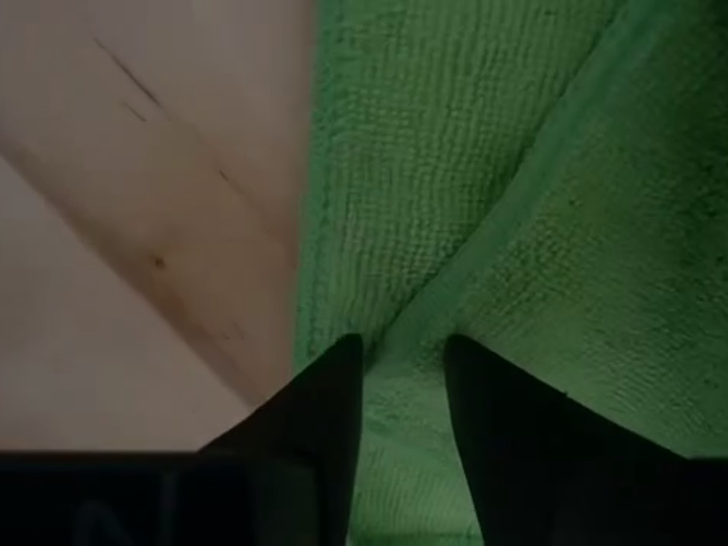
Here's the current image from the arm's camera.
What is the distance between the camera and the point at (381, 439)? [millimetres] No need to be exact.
122
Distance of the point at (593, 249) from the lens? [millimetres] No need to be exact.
99
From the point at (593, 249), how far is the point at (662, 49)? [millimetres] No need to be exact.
37
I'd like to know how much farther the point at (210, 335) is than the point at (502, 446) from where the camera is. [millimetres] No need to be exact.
40
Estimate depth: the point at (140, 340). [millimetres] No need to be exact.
115
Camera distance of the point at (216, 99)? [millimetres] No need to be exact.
90
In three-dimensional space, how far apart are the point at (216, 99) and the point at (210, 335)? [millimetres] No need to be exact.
53
